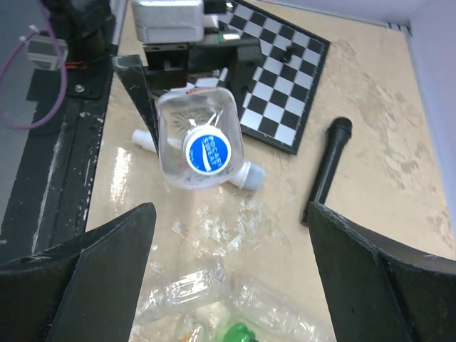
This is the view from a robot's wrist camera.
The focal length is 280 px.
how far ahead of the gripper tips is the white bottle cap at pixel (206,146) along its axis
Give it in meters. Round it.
approx. 0.04 m
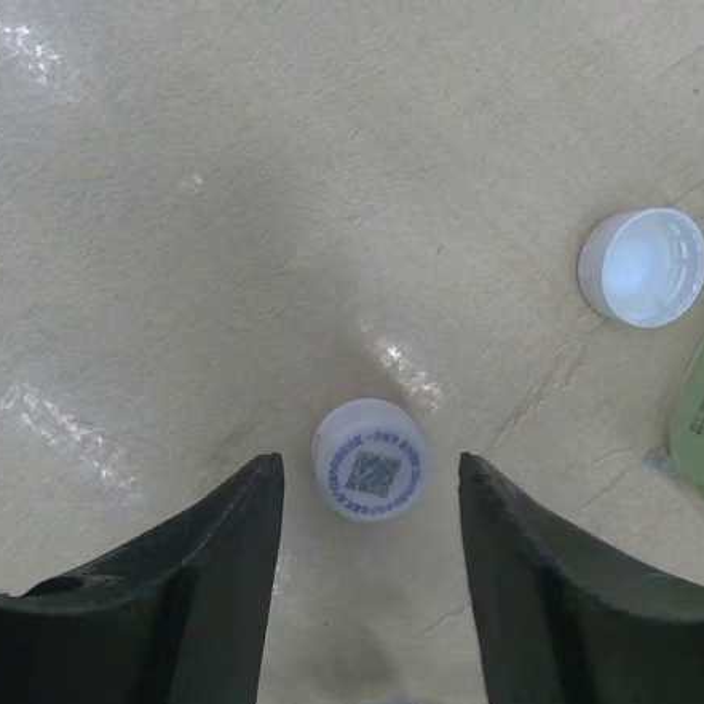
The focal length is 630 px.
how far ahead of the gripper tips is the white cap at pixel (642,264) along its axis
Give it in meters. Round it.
approx. 0.05 m
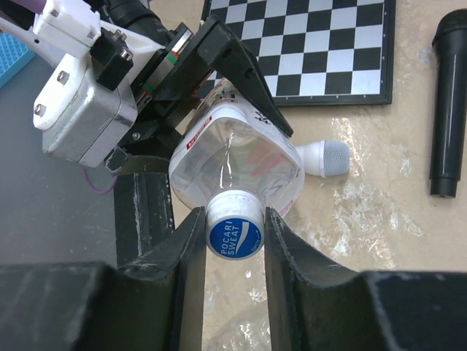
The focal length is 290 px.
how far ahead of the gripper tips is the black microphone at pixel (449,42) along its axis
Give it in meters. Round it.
approx. 0.27 m
